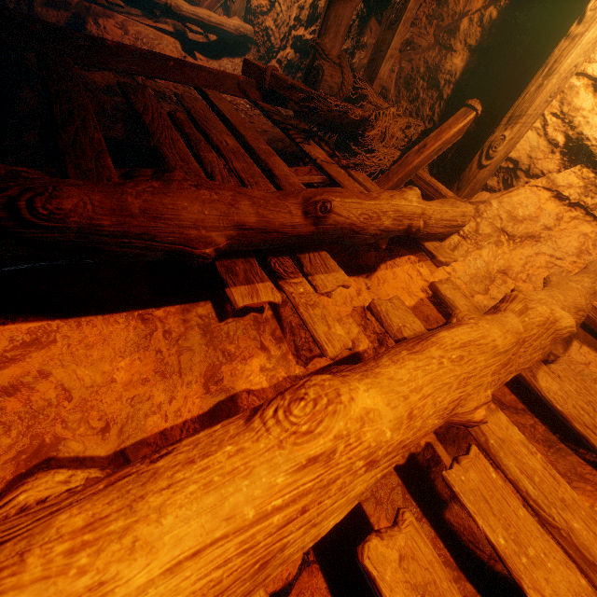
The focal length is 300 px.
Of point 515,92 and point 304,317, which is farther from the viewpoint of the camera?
point 515,92

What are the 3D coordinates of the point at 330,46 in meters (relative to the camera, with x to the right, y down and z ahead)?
(0.40, -3.17, 3.76)

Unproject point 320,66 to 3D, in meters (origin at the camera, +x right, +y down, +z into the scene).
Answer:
(0.27, -2.91, 3.74)

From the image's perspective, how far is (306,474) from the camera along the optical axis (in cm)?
67

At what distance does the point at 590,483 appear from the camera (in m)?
1.67

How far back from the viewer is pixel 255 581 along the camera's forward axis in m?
0.61

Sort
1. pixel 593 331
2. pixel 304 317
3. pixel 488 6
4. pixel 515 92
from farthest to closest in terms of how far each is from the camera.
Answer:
pixel 488 6 → pixel 515 92 → pixel 593 331 → pixel 304 317

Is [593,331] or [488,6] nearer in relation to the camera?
[593,331]

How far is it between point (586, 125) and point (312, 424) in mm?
3526

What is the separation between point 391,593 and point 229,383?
3.48ft

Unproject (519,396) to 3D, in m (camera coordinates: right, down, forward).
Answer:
(1.53, 0.68, 2.07)

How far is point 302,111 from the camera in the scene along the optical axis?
4000 millimetres

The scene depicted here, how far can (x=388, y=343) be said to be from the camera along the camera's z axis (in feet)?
6.82

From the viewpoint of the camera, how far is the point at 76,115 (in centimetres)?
194

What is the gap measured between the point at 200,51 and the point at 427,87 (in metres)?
4.88

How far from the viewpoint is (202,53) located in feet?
19.7

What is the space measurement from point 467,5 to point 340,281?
3713 mm

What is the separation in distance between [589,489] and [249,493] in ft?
6.89

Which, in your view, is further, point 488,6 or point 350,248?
point 488,6

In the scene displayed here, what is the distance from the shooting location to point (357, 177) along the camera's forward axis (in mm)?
2977

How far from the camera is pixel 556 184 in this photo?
2.74m

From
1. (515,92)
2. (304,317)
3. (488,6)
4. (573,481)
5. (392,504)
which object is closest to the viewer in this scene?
(304,317)

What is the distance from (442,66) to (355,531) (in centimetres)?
455
